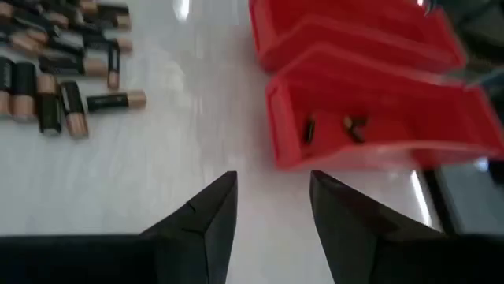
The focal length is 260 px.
Relative to the TCP, is the red tray @ (433, 127) off to the right?
[A] No
[B] Yes
[B]
How far do I need to slide sideways to line up with the small battery @ (48, 99)?
[A] 17 centimetres right
[B] 17 centimetres left
[B]
Along the approach axis only, how far from the fingertips to the red tray @ (433, 127)?
[A] 15 centimetres
[B] 27 centimetres
[B]
How far to go forward till I'm level with the small battery @ (48, 99)?
[A] 10 centimetres
[B] 6 centimetres
[C] 3 centimetres
[A]
camera view, up or down, to get the fingers pointed at the small battery @ (48, 99)
[A] down
[B] up
[B]
